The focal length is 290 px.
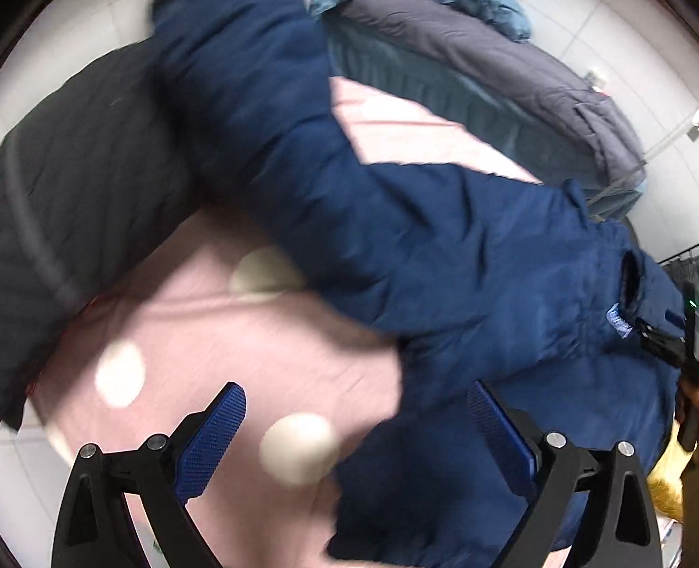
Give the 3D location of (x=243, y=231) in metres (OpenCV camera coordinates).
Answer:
(-0.116, -0.058, 0.295)

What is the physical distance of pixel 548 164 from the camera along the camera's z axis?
25.66 inches

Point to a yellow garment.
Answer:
[664, 488]

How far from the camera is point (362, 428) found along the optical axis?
0.243m

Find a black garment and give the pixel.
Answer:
(80, 183)

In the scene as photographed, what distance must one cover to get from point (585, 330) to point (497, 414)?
366 mm

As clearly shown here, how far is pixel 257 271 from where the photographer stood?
0.920ft

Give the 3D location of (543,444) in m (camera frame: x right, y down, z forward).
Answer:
(0.055, 0.045, 0.057)

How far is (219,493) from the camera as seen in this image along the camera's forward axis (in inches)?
7.97

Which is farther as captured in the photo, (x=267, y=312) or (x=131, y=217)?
(x=267, y=312)

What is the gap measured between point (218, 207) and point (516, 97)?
2.668 ft

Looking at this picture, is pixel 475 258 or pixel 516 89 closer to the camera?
pixel 475 258

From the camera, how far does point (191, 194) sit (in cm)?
20.6

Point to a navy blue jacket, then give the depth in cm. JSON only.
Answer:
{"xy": [451, 247], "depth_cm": 26.6}

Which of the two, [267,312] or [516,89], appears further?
[516,89]

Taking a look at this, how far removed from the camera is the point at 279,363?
25.7 centimetres

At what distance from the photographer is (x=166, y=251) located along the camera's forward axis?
0.924 feet

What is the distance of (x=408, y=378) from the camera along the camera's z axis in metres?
0.252

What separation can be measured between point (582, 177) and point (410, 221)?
0.723 metres

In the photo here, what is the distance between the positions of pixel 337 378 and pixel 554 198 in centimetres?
38.3
